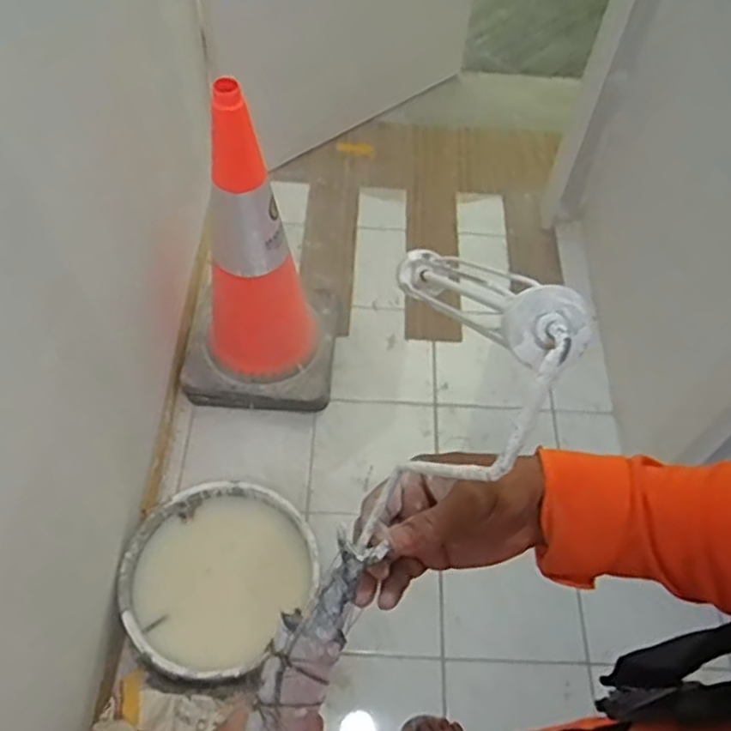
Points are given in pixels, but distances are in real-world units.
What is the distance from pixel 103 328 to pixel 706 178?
4.989 ft

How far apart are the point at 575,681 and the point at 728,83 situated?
4.359 feet

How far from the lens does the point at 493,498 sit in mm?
422

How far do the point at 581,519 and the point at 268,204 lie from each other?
108.4 centimetres

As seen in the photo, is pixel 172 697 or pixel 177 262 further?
pixel 177 262

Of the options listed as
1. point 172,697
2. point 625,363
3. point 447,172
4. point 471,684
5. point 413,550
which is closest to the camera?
point 413,550

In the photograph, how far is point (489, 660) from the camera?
1432 mm

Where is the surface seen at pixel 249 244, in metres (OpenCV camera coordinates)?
(-0.242, -0.251, 1.427)

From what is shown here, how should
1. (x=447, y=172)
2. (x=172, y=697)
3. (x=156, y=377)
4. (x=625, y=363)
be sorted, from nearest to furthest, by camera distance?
(x=172, y=697) → (x=156, y=377) → (x=625, y=363) → (x=447, y=172)

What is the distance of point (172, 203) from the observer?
5.580 ft

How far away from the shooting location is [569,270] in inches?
83.25

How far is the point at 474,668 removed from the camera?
1.41 m

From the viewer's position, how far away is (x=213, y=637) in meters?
1.35

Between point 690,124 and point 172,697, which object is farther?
point 690,124

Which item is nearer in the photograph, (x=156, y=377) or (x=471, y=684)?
(x=471, y=684)

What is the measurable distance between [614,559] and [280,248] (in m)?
1.14

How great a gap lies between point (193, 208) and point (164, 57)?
0.37 metres

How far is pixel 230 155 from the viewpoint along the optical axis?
4.209 feet

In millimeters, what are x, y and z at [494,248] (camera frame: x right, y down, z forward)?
(401, -363, 2127)

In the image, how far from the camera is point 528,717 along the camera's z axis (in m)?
1.36

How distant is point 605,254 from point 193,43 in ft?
4.46

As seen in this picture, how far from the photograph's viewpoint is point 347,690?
138.5cm

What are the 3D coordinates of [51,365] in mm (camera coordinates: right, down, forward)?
(-484, -1, 1056)
